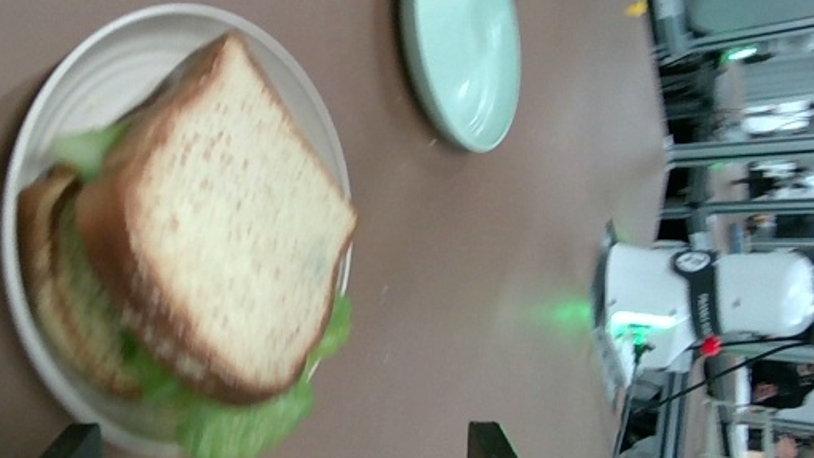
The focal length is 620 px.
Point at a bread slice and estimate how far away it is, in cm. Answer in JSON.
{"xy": [216, 222], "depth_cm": 23.3}
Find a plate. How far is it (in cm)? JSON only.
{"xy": [460, 31], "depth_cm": 55.0}
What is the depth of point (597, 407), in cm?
88.3
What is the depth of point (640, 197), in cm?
121.0
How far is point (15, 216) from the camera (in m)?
0.226
